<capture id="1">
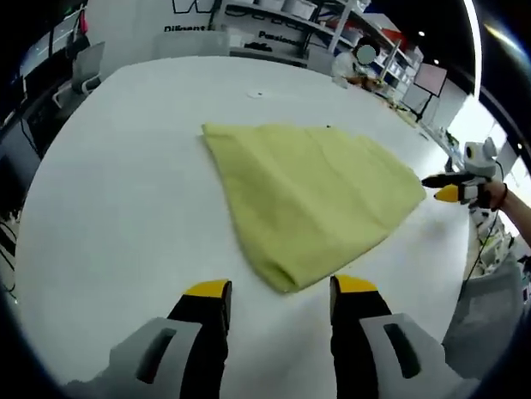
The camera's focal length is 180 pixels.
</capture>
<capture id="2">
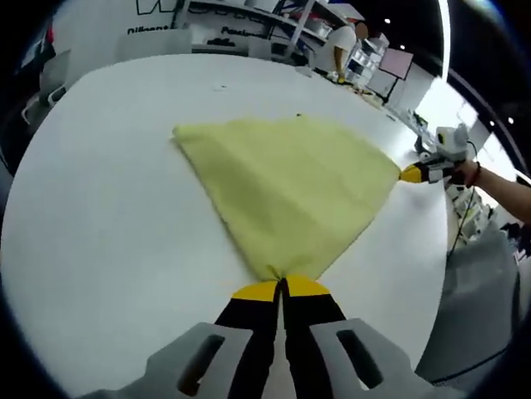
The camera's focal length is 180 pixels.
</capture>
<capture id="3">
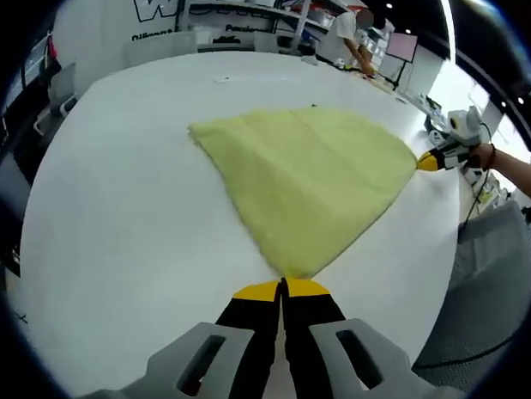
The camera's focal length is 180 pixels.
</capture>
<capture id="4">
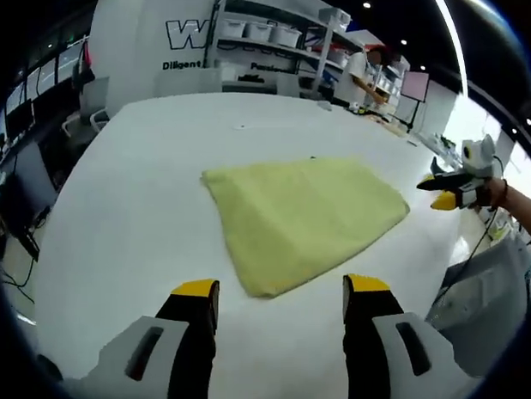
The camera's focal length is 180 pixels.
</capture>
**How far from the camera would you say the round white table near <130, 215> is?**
About 206 millimeters.

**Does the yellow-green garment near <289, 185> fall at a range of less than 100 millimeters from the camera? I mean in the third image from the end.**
No.

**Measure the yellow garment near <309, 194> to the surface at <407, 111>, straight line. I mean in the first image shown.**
About 2006 millimeters.

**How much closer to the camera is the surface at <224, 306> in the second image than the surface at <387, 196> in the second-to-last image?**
92 millimeters.

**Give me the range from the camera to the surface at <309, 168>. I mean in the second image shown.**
About 223 millimeters.

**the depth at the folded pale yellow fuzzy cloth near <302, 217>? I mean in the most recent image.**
About 258 millimeters.

